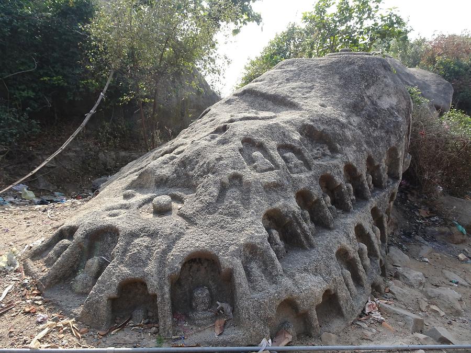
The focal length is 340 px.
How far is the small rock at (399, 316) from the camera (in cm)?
297.7
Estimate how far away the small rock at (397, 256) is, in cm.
435.2
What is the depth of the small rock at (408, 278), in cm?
388.2
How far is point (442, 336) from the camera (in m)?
2.816
